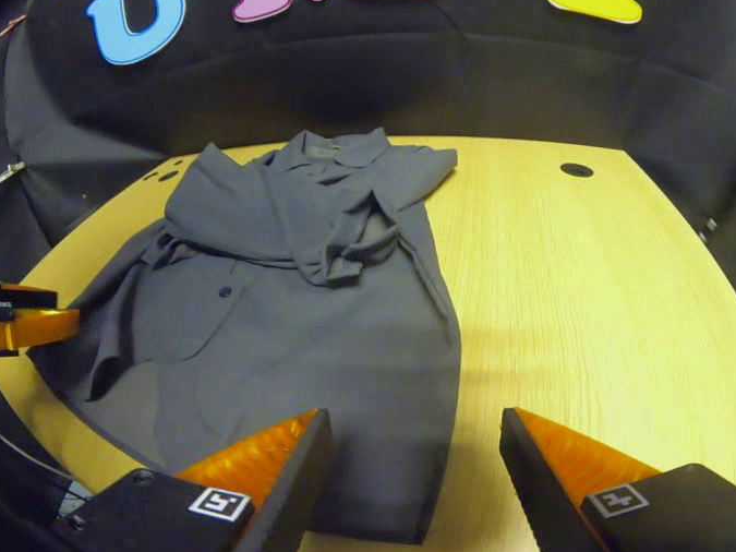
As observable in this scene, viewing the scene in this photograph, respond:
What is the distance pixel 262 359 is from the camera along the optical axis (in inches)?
9.91

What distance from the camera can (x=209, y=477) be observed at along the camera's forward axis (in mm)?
86

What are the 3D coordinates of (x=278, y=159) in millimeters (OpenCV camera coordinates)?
(-172, -243, 609)

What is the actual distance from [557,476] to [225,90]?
801 millimetres

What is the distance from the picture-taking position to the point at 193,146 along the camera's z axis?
0.73 m

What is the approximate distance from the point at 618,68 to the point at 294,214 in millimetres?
594

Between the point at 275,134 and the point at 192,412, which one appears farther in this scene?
the point at 275,134

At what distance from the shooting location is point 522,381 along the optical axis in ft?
0.68

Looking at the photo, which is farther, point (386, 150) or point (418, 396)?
point (386, 150)

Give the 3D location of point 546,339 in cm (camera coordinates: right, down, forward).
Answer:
(13.0, 5.4, 22.9)

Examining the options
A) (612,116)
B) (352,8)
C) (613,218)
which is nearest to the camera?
(613,218)

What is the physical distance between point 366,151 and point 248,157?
271 mm

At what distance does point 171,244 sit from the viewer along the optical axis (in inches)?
14.96

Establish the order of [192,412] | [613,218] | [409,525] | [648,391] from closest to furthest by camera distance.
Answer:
[409,525]
[648,391]
[192,412]
[613,218]

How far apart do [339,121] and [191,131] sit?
0.37m

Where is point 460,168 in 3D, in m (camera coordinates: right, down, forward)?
(0.138, -0.185, 0.495)

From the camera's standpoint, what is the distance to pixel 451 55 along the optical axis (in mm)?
456

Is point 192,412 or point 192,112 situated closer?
point 192,412

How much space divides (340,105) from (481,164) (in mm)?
301

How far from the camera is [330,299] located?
0.29m

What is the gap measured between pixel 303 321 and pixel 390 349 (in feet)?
0.26

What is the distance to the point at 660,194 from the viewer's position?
0.38m

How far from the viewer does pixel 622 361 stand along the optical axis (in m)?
0.20
